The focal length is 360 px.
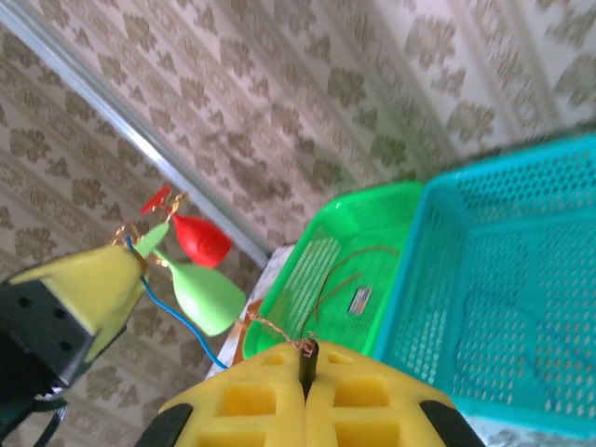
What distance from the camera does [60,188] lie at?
0.727m

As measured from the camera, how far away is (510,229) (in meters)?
0.547

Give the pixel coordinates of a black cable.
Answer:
(306, 356)

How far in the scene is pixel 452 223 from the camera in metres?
0.574

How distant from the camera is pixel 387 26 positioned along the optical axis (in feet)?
1.580

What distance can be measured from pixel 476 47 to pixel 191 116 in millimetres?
547

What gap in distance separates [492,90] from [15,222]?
0.829 m

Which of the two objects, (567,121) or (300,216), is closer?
(567,121)

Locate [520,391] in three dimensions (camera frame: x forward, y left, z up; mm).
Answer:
(396, -242, -186)

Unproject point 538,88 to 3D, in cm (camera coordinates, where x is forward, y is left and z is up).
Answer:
(46.5, -30.8, 17.4)

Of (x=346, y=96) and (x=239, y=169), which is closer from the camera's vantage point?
(x=346, y=96)

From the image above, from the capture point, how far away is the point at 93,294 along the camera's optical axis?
17.2 cm

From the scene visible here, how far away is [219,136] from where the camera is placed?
0.777 m

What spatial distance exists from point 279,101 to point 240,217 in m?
0.404

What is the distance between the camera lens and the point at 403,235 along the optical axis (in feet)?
2.267

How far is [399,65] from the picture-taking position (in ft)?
1.689

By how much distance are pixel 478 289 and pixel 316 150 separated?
372 mm

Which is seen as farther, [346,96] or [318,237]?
[318,237]
